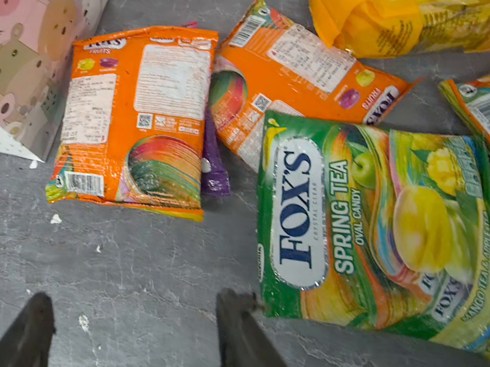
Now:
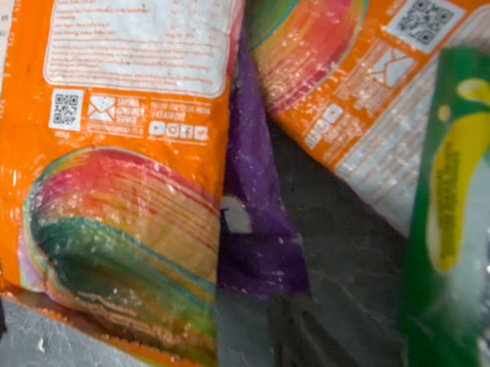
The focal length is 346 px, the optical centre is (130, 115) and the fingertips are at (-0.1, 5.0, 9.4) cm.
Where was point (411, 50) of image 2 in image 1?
[258, 111]
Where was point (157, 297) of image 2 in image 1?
[181, 188]
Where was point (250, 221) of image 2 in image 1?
[210, 167]
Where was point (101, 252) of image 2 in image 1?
[161, 172]
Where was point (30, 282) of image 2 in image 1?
[122, 193]
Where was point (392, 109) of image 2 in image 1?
[253, 129]
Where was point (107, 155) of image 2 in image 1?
[162, 138]
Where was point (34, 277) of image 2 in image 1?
[125, 190]
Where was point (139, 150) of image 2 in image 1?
[175, 136]
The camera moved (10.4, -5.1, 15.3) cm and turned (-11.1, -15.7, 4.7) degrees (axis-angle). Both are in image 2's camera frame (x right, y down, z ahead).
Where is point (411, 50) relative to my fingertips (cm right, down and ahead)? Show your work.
Match in image 1: (258, 111)
Lens distortion: small
Corrected for the turn = (258, 111) rotated by (11.1, 15.7, -4.7) degrees = (383, 19)
Shift in y = 19 - 50 = -31 px
Pixels from centre = 19 - 115 = -96 px
Depth = (focal length * move down - pixels from centre * move ahead) / shift = (346 * (-5.1) - (-96) * 15.3) / (-31) = (-1764.6 - (-1468.8)) / (-31) = -295.8 / (-31) = 9.5 cm
Right of the camera ~ 7.7 cm
Down from the camera ~ -1.6 cm
Offset = (right, down, depth) - fingertips = (7.7, -1.6, 9.5) - (-0.1, 5.0, 9.4) = (7.8, -6.6, 0.1) cm
Between the fingers? no
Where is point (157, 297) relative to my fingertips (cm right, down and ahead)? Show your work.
Match in image 1: (181, 188)
Lens distortion: small
Corrected for the turn = (181, 188) rotated by (11.1, 15.7, -4.7) degrees = (286, 114)
Shift in y = 114 - 297 = -183 px
Pixels from centre = 114 - 115 = -1 px
Depth = (focal length * move down - pixels from centre * move ahead) / shift = (346 * (-5.1) - (-1) * 15.3) / (-183) = (-1764.6 - (-15.3)) / (-183) = -1749.3 / (-183) = 9.6 cm
Right of the camera ~ 0.7 cm
Down from the camera ~ 4.7 cm
Offset = (right, down, depth) - fingertips = (0.7, 4.7, 9.6) - (-0.1, 5.0, 9.4) = (0.8, -0.3, 0.2) cm
Between the fingers? yes
